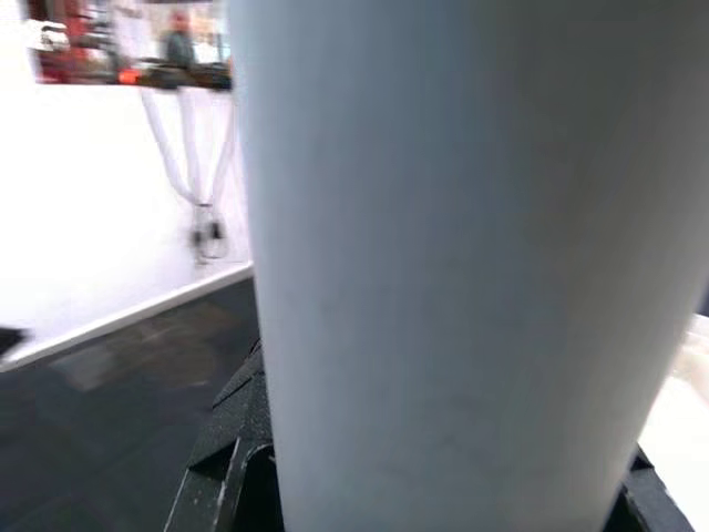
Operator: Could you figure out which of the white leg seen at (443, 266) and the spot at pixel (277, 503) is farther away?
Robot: the spot at pixel (277, 503)
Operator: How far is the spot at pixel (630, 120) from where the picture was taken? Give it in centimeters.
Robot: ~3.5 cm
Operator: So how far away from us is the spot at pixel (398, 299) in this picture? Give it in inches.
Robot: ~1.7 in
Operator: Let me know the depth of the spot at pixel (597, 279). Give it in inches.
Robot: ~1.6 in
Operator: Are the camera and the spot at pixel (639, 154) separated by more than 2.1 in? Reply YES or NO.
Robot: NO
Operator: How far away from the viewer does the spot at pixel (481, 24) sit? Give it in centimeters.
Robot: ~3.3 cm
